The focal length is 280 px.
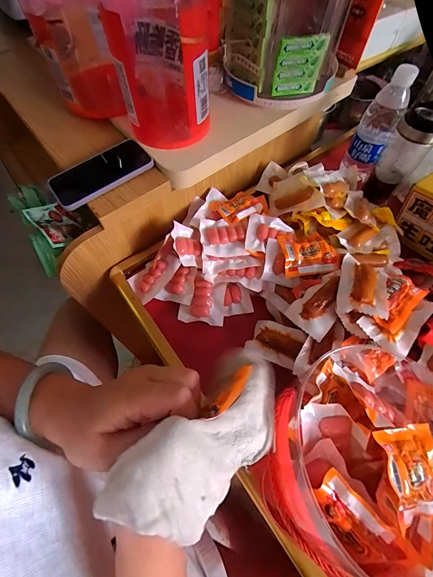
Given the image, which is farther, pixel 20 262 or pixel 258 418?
pixel 20 262

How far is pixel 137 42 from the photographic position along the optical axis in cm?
39.8

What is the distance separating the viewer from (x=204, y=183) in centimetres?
47.9

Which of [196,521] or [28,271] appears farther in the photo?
[28,271]

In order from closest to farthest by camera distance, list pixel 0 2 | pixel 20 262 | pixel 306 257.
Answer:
pixel 306 257
pixel 0 2
pixel 20 262

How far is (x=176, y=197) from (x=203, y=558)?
558 mm

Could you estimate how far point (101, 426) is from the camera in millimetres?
210

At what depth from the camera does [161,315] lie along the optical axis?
0.465m

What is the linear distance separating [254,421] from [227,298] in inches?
10.27

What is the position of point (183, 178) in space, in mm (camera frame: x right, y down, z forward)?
(-54, -177, 428)

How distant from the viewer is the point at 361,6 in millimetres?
445

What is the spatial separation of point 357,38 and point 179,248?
0.512m

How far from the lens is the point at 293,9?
435 mm

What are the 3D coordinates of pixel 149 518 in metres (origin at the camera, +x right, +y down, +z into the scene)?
(-0.041, 0.136, 0.184)

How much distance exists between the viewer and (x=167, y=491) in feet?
0.612

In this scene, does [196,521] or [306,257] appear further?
[306,257]

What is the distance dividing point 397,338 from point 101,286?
460mm

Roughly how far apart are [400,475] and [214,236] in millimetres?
345

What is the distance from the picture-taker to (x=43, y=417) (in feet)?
0.827

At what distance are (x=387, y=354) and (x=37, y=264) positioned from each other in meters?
1.905

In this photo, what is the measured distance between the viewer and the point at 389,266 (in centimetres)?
45.6

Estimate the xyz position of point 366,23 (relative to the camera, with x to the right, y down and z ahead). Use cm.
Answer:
(26.3, -46.9, 45.7)

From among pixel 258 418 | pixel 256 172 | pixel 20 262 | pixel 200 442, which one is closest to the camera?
pixel 200 442
